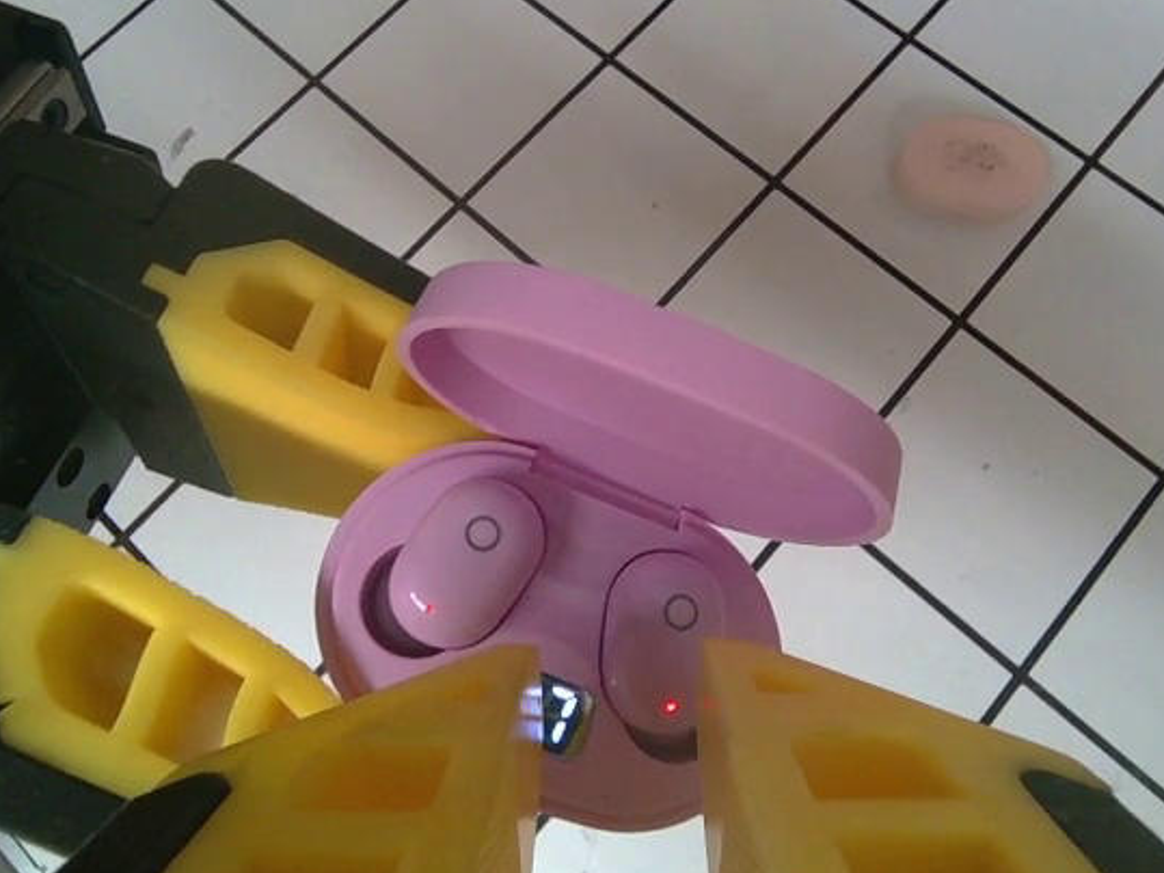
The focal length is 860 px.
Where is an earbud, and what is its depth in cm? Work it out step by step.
Pixel: (458, 573)
Opposite edges: (415, 640), (515, 489)
Size in the image = √((515 − 415)² + (640 − 489)²) = 181 px
Real size ≈ 2.1 cm
Depth = focal length × real size / size in the image = 860 × 2.1 / 181 = 10.0 cm
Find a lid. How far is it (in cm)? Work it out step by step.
Pixel: (592, 353)
Opposite edges: (418, 304), (892, 497)
Size in the image = √((892 − 418)² + (497 − 304)²) = 512 px
Real size ≈ 5.4 cm
Depth = focal length × real size / size in the image = 860 × 5.4 / 512 = 9.1 cm
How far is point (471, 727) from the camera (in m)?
0.071
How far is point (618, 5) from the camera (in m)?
0.411
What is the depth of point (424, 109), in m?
0.399
